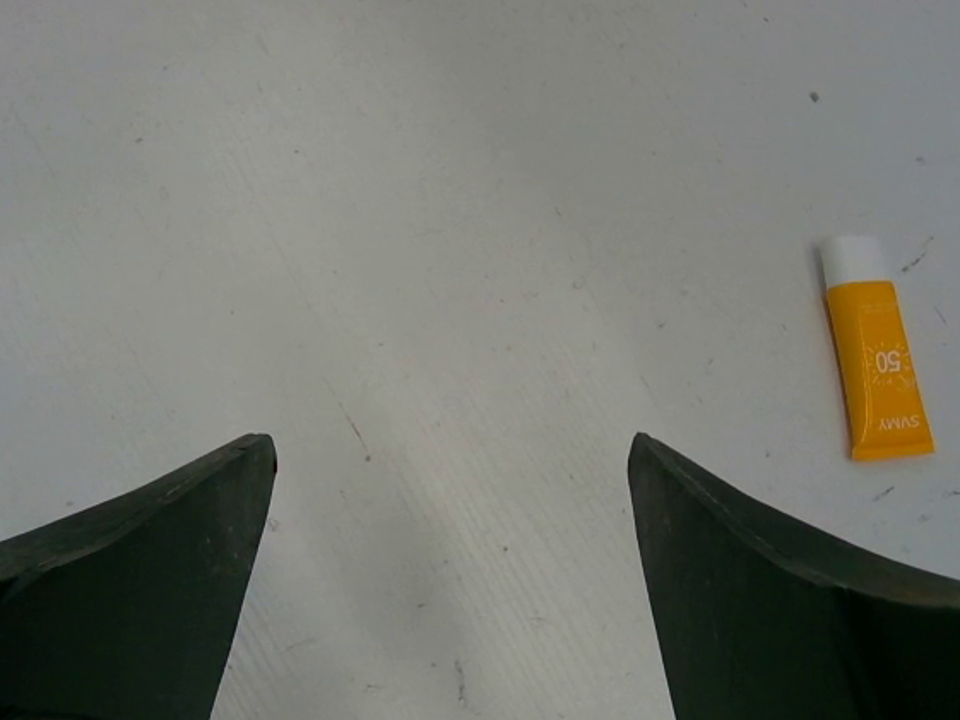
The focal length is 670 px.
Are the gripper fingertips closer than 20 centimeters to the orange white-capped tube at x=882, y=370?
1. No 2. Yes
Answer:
1
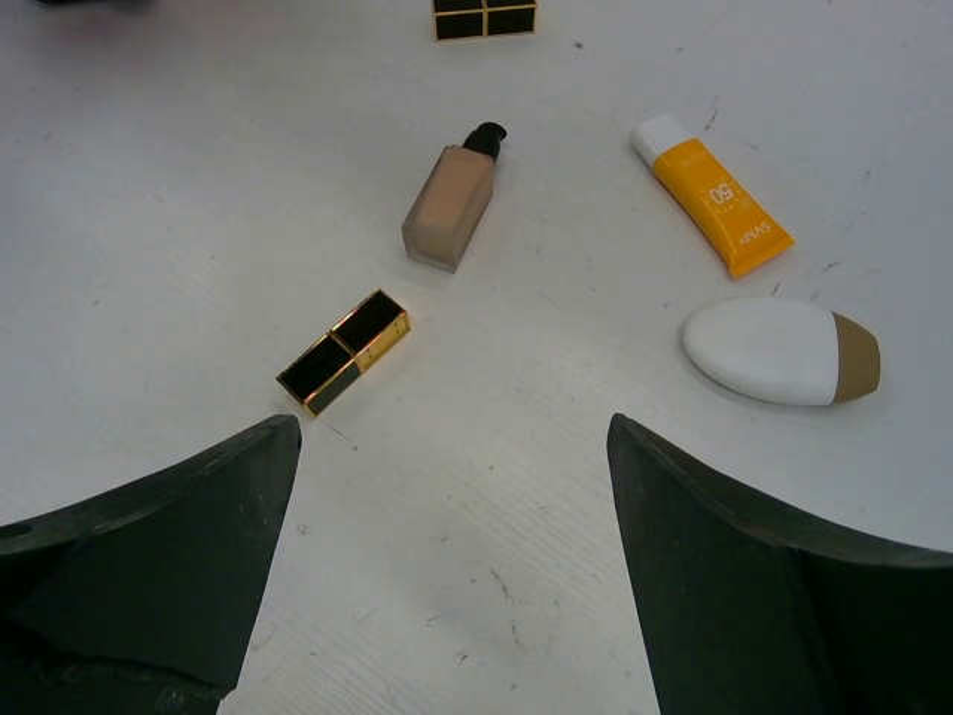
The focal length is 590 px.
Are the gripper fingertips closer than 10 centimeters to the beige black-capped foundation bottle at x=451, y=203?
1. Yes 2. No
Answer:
2
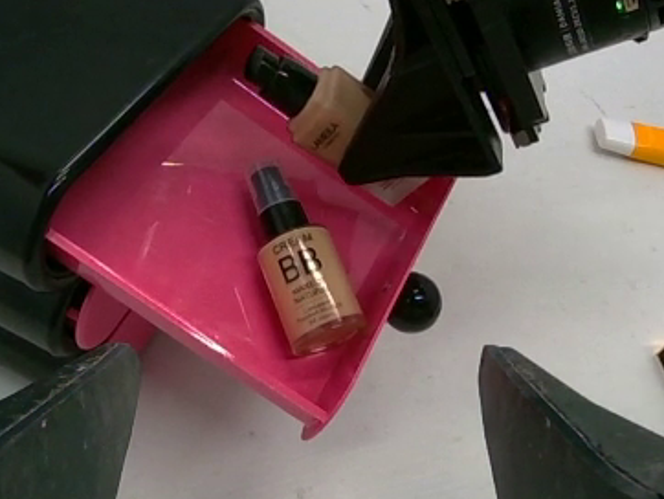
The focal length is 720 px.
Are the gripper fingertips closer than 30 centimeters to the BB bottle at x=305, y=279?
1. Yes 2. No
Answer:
1
